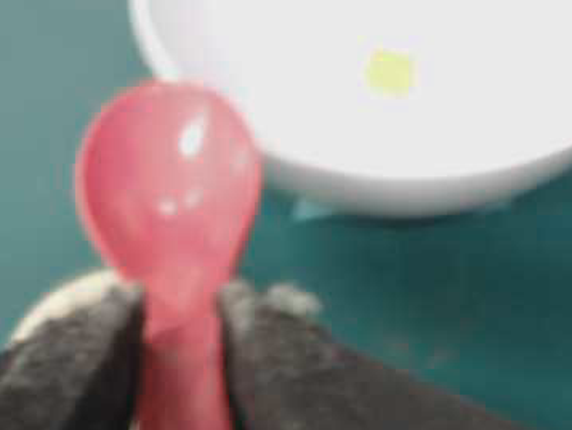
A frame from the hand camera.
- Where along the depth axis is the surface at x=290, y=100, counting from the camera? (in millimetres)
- 340 millimetres.
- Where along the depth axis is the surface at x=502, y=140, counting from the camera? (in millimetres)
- 325 millimetres.
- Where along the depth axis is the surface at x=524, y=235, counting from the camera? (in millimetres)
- 325 millimetres.
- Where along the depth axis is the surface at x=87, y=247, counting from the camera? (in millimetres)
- 328 millimetres.
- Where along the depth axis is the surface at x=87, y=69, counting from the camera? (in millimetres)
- 379 millimetres.
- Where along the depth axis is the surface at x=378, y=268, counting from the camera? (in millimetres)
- 319 millimetres.
